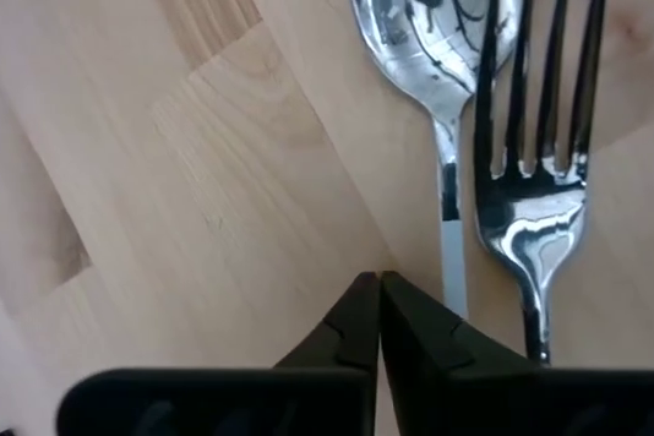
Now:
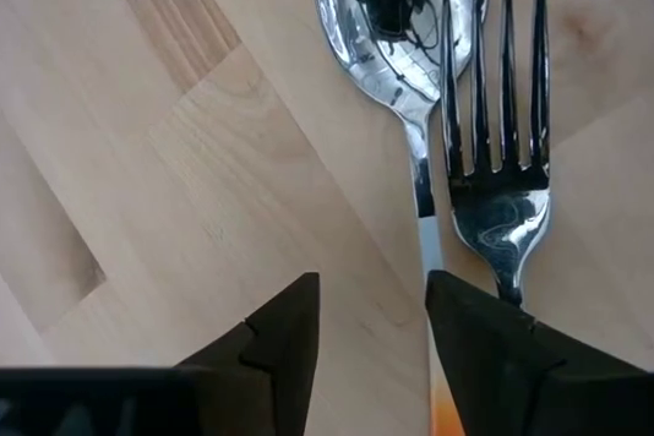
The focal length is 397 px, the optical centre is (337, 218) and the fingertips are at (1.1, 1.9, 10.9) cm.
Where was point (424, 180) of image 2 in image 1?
[450, 181]
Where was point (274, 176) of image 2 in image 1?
[284, 165]
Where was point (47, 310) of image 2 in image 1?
[22, 292]
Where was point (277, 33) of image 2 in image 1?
[301, 14]
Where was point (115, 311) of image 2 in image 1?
[97, 299]
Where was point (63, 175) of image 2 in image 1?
[58, 149]
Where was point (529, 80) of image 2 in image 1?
[574, 76]
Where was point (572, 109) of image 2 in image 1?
[616, 114]
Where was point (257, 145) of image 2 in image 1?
[269, 130]
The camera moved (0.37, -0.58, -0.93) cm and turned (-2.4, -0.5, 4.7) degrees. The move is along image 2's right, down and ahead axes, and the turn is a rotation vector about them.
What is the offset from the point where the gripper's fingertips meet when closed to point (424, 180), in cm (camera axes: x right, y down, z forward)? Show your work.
Match in image 1: (450, 181)
Lens distortion: small
With the camera's turn undone = (450, 181) rotated by (2.4, 0.5, -4.7) degrees = (450, 155)
Parallax in x = 450 - 424 = 26 px
Pixels from centre = 450 - 337 = 113 px
Depth = (focal length * move right - pixels from centre * move ahead) / parallax = (397 * 0.37 - 113 * (-0.93)) / 26 = (146.89 - (-105.09)) / 26 = 251.98 / 26 = 9.7 cm
Right of the camera = (x - centre x) * depth / focal length = (424 - 337) * 9.7 / 397 = 2.1 cm
Down from the camera = (y - centre y) * depth / focal length = (180 - 218) * 9.7 / 397 = -0.9 cm
Offset = (right, down, depth) - fingertips = (2.1, -0.9, 9.7) - (1.1, 1.9, 10.9) = (1.0, -2.8, -1.2) cm
Is that point where the fingertips would close? no
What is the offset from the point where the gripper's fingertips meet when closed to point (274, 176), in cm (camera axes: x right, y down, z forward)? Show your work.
Match in image 1: (284, 165)
Lens distortion: small
With the camera's turn undone = (284, 165) rotated by (2.4, 0.5, -4.7) degrees = (282, 152)
Parallax in y = 152 - 176 = -24 px
Pixels from centre = 152 - 218 = -66 px
Depth = (focal length * move down - pixels from centre * move ahead) / parallax = (397 * (-0.58) - (-66) * (-0.93)) / (-24) = (-230.26 - 61.38) / (-24) = -291.64 / (-24) = 12.2 cm
Right of the camera = (x - centre x) * depth / focal length = (274 - 337) * 12.2 / 397 = -1.9 cm
Down from the camera = (y - centre y) * depth / focal length = (176 - 218) * 12.2 / 397 = -1.3 cm
Offset = (right, down, depth) - fingertips = (-1.9, -1.3, 12.2) - (1.1, 1.9, 10.9) = (-3.0, -3.2, 1.3) cm
Is that point where the fingertips would close? no
